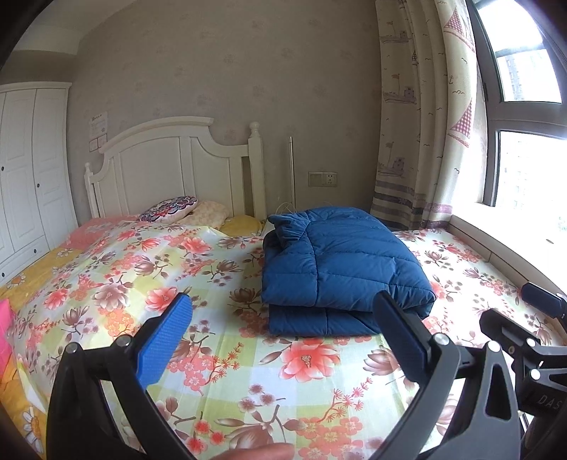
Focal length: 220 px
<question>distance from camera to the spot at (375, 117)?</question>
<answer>Along the camera's viewing axis, the spot at (375, 117) is 42.2in out.</answer>
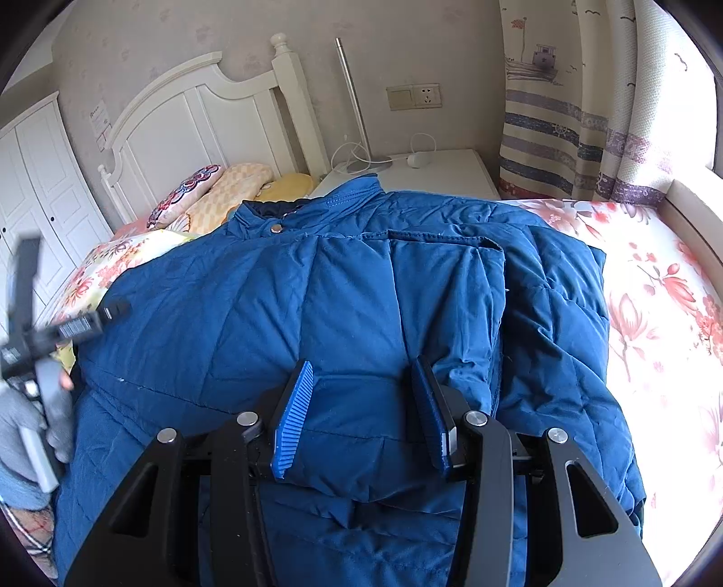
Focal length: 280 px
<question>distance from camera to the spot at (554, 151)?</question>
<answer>Along the camera's viewing axis, the spot at (554, 151) is 17.4in out.</answer>
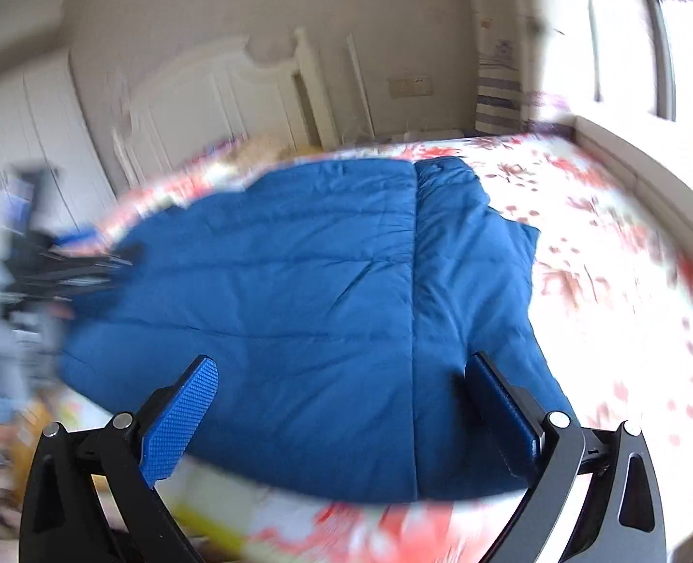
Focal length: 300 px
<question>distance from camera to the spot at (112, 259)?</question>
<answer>Along the camera's viewing axis, the spot at (112, 259) is 7.3in out.</answer>
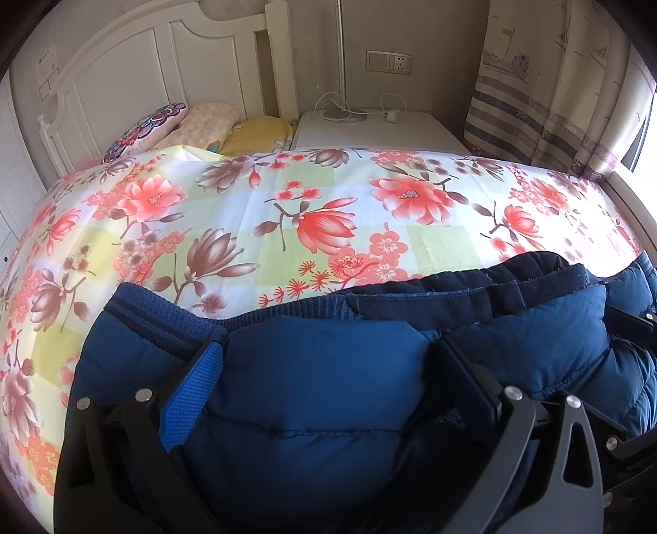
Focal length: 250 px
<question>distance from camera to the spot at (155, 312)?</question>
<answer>Along the camera's viewing axis, the spot at (155, 312) is 4.2in out.</answer>
